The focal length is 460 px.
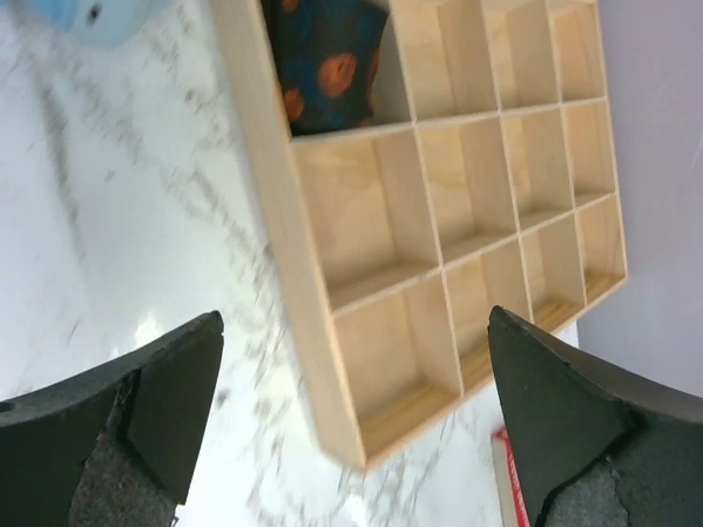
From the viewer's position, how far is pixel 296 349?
331 millimetres

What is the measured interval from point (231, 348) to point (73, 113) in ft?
0.533

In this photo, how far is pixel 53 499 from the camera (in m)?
0.068

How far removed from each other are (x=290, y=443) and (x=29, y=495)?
284mm

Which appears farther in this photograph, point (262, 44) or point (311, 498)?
point (311, 498)

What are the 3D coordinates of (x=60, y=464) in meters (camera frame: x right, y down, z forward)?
(-0.044, 0.030, 0.069)

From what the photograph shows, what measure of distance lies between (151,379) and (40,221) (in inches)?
7.41

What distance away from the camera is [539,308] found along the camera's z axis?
20.00 inches

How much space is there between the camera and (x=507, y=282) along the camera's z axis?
1.429 ft

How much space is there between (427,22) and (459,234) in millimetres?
192

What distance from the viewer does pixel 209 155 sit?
0.955 feet

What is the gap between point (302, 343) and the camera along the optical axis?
32.0cm

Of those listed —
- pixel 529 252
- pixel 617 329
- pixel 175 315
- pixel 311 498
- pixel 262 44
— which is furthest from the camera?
pixel 617 329

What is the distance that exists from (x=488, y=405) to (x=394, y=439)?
0.587 ft

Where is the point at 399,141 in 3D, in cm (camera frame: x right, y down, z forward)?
(3.6, -9.2, 34.6)

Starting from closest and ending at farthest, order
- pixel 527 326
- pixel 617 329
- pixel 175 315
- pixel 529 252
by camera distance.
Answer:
1. pixel 527 326
2. pixel 175 315
3. pixel 529 252
4. pixel 617 329

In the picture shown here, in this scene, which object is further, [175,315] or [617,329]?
[617,329]

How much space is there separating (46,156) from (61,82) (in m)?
0.040

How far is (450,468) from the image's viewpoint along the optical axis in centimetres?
43.6

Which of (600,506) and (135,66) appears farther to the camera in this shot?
(135,66)

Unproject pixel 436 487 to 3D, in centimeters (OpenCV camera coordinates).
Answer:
(7.9, 20.9, 42.5)

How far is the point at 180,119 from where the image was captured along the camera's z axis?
279mm

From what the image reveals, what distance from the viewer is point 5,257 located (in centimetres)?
22.9
